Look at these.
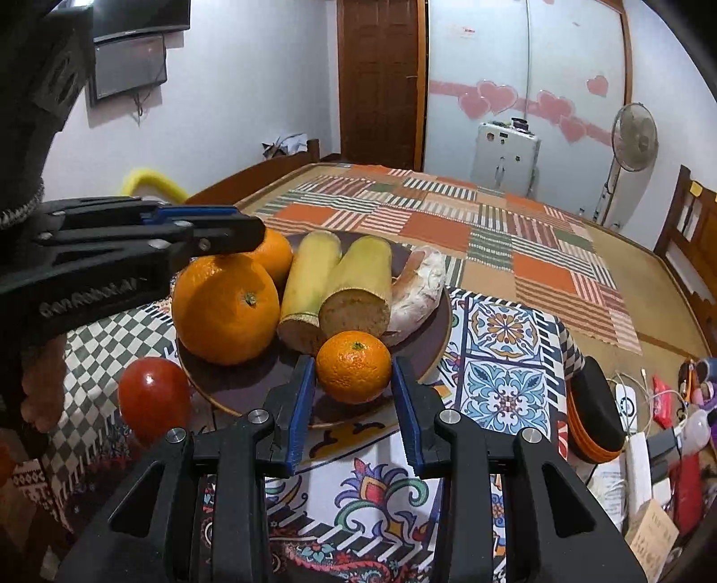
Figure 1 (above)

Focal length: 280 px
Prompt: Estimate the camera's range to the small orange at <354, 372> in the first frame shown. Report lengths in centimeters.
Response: 10.8

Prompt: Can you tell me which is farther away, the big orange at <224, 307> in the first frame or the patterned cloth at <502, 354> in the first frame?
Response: patterned cloth

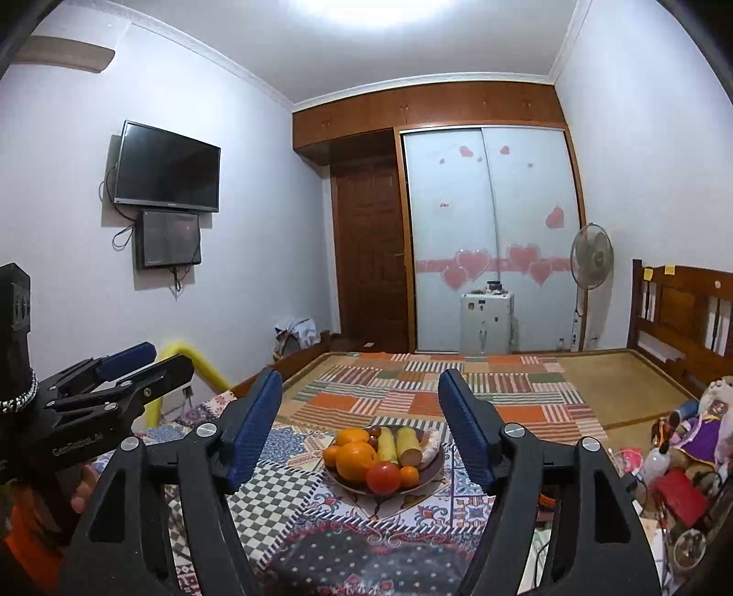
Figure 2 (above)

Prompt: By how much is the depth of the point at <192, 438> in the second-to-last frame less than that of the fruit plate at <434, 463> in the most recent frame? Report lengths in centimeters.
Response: 32.0

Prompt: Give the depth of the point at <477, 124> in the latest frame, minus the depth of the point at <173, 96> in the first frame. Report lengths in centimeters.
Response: 95.4

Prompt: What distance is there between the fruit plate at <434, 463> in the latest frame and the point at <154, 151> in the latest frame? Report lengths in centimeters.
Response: 166.4

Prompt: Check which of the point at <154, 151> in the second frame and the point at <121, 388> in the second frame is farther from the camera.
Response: point at <154, 151> in the second frame

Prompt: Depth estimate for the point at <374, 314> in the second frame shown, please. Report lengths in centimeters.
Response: 310.6

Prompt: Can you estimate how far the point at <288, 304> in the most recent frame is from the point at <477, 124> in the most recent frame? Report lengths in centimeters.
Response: 227.1

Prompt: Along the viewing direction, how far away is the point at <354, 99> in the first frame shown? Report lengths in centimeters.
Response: 219.4

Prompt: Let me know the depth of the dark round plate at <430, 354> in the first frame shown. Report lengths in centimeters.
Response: 15.1

